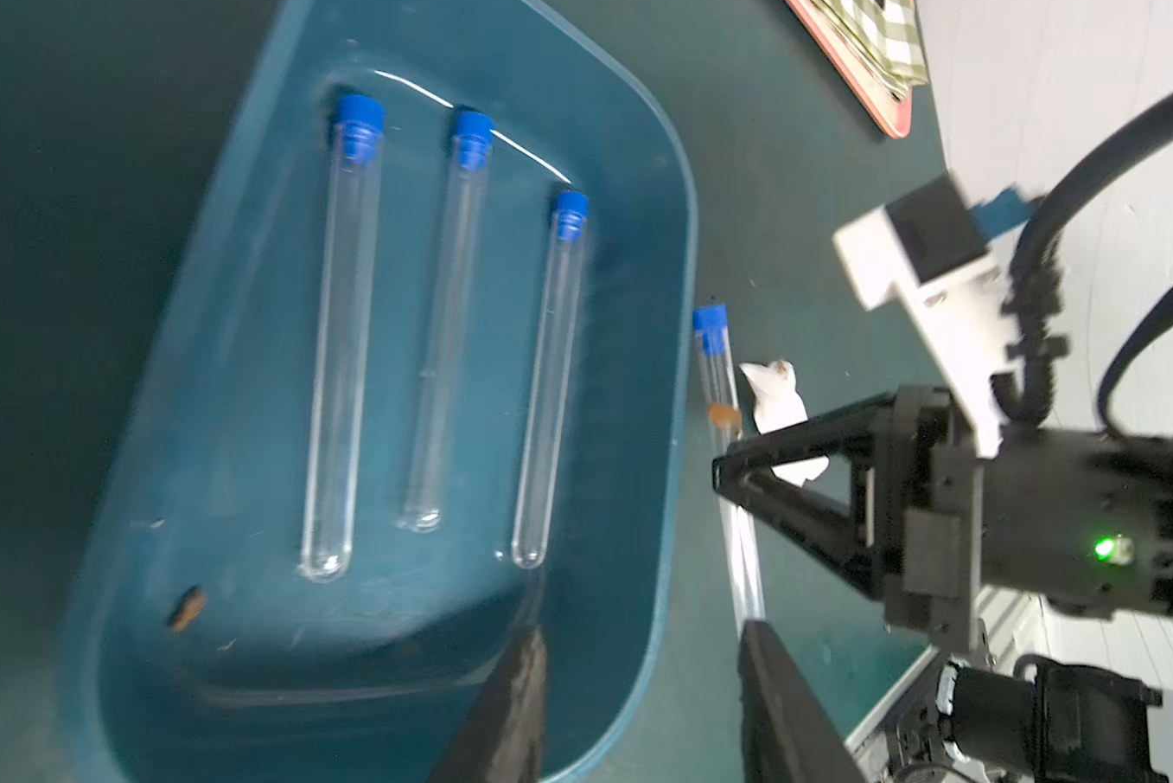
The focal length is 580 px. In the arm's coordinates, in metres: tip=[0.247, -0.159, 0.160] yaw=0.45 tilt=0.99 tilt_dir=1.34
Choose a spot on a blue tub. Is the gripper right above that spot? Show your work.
Blue tub: at (207, 464)
Where the gripper would land: (349, 576)
Offset right in the picture: about -0.045 m
Offset up in the picture: about 0.034 m
Picture right, in the arm's axes = (cos(yaw), sin(yaw)) = (cos(0.45), sin(0.45)) = (0.900, 0.435)
Picture up, in the arm's axes = (-sin(yaw), cos(yaw)) = (-0.435, 0.900)
Move = offset right * picture right + offset up * picture up = -0.045 * (0.900, 0.435) + 0.034 * (-0.435, 0.900) = (-0.055, 0.011) m
Target = tip + move = (0.247, -0.159) + (-0.055, 0.011) = (0.192, -0.148) m
Distance to move = sqrt((-0.055)^2 + 0.011^2) = 0.056 m
Lined up (within 0.02 m)? 0.056 >= 0.02, so no
